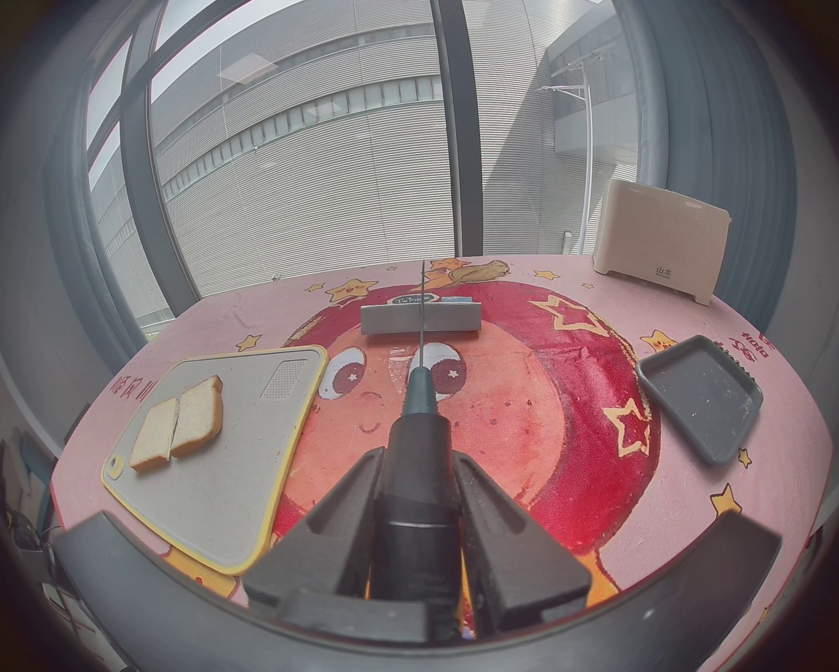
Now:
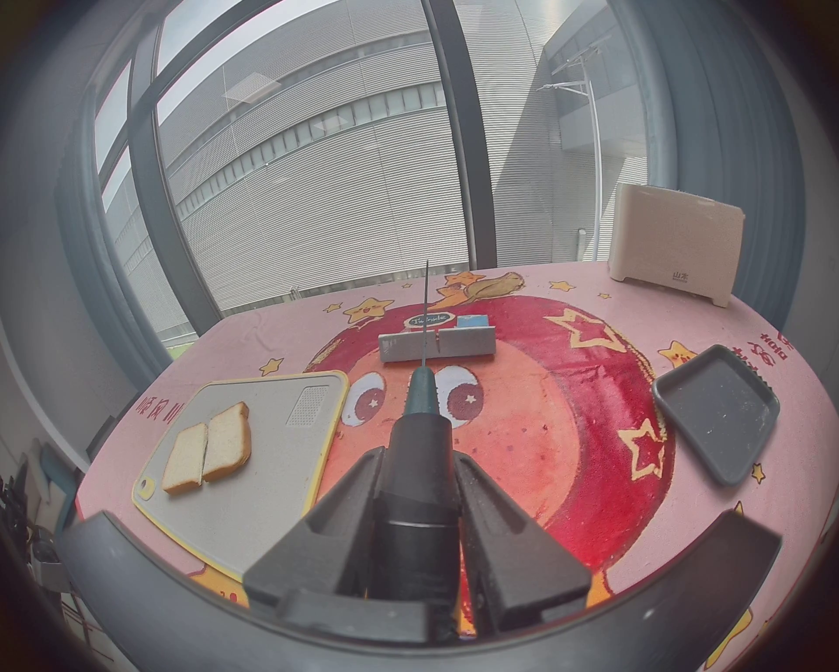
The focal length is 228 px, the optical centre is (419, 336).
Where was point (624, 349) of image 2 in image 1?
[607, 334]
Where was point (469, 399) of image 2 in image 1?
[452, 374]
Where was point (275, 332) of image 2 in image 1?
[254, 310]
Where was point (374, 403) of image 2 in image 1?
[353, 377]
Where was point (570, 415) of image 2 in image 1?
[555, 392]
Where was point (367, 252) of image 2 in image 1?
[352, 238]
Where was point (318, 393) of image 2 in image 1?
[295, 366]
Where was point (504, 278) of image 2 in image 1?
[489, 265]
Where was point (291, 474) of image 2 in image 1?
[262, 447]
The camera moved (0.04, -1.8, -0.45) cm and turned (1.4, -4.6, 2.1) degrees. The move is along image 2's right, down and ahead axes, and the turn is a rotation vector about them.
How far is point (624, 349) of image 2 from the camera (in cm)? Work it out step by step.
Match in image 1: (607, 334)
Lens distortion: too large to triangulate
Estimated depth ≈ 17.9 cm
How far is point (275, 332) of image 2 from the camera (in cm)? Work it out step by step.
Match in image 1: (254, 310)
Lens distortion: too large to triangulate
Estimated depth ≈ 35.2 cm
